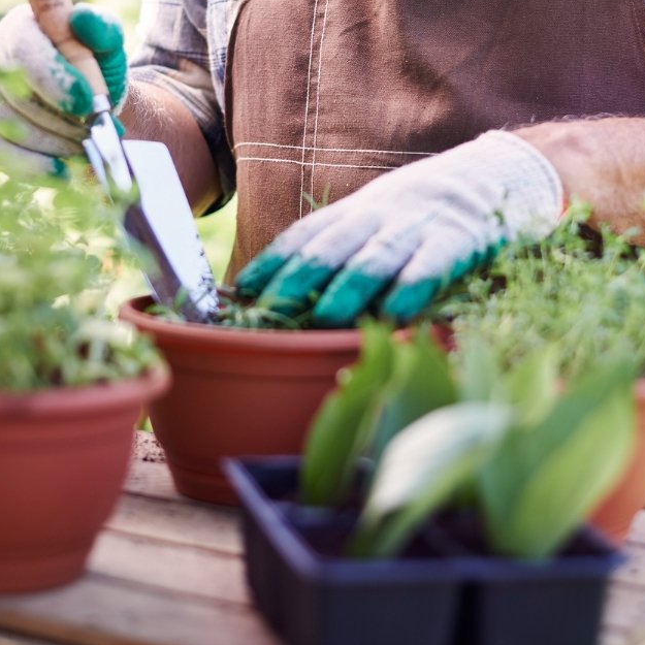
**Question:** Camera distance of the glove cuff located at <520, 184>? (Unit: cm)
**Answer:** Its depth is about 122.8 cm.

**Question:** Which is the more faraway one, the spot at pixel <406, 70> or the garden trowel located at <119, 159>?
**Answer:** The spot at pixel <406, 70> is more distant.

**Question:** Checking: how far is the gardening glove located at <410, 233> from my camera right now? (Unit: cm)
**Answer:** Looks like 115.7 cm.

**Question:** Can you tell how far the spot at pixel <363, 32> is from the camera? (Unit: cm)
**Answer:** 148.5 cm, roughly.

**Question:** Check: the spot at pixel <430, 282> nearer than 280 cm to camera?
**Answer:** yes

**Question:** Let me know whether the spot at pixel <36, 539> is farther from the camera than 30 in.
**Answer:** yes

